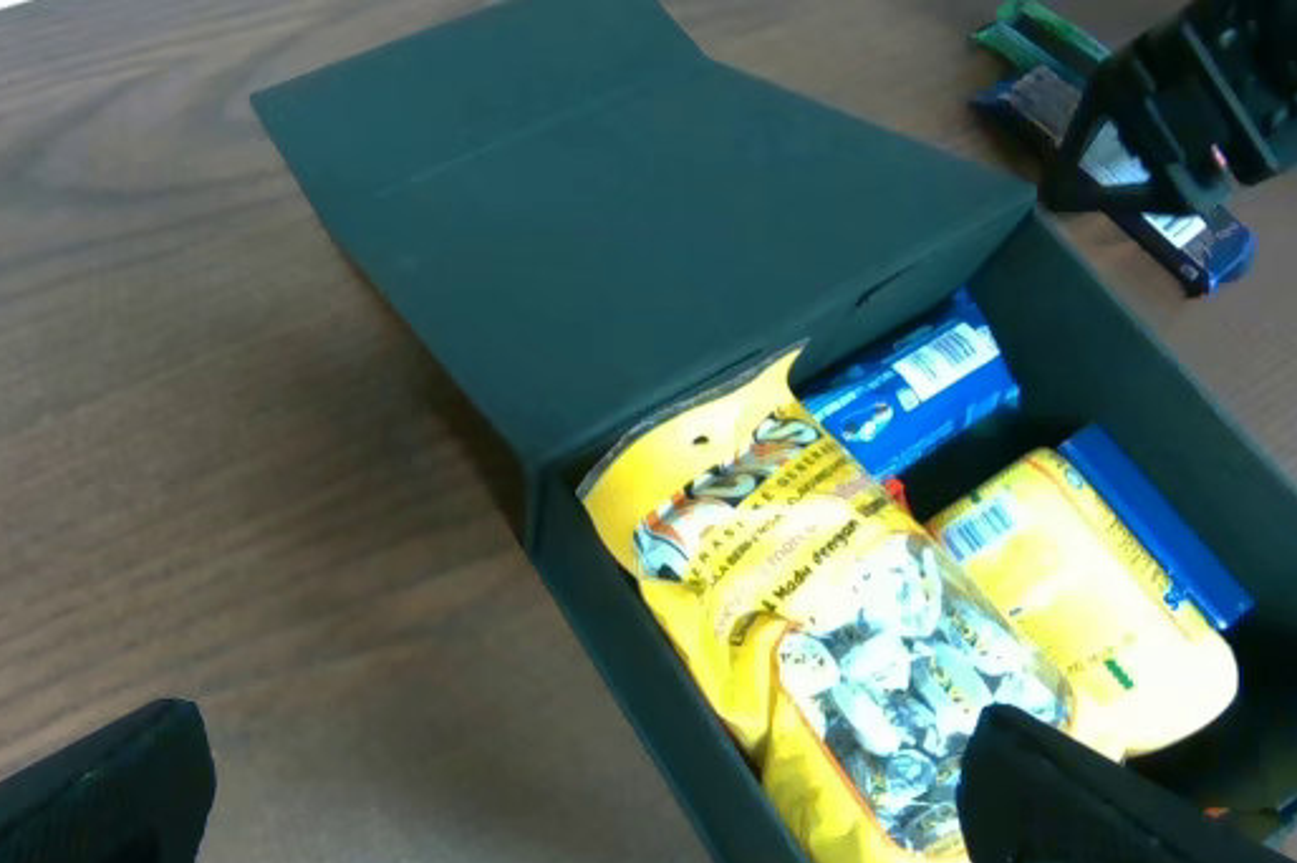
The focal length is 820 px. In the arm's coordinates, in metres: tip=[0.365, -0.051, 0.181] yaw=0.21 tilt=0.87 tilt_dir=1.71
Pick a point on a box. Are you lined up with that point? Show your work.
Box: pixel (619, 218)
Spot straight below the gripper: (526, 787)
Error right in the image ≈ 0.027 m
Error up in the image ≈ 0.193 m
Image right, in the arm's axes = (cos(yaw), sin(yaw)) = (cos(0.21), sin(0.21)) = (0.978, 0.208)
Image up, in the arm's axes = (-sin(yaw), cos(yaw)) = (-0.208, 0.978)
Move = error right × image right + error up × image up = 0.027 × (0.978, 0.208) + 0.193 × (-0.208, 0.978) = (-0.014, 0.194) m
Goal = tip + move = (0.365, -0.051) + (-0.014, 0.194) = (0.351, 0.143) m
Distance to move = √((-0.014)² + 0.194²) = 0.195 m
Lined up (within 0.02 m)? 0.195 ≥ 0.02, so no
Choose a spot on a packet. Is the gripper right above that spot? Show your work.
Packet: pixel (844, 642)
Spot straight below the gripper: (526, 787)
Error right in the image ≈ 0.084 m
Error up in the image ≈ 0.036 m
Image right, in the arm's axes = (cos(yaw), sin(yaw)) = (cos(0.21), sin(0.21)) = (0.978, 0.208)
Image up, in the arm's axes = (-sin(yaw), cos(yaw)) = (-0.208, 0.978)
Move = error right × image right + error up × image up = 0.084 × (0.978, 0.208) + 0.036 × (-0.208, 0.978) = (0.075, 0.053) m
Goal = tip + move = (0.365, -0.051) + (0.075, 0.053) = (0.440, 0.002) m
Distance to move = √(0.075² + 0.053²) = 0.092 m
Lined up (within 0.02 m)? 0.092 ≥ 0.02, so no
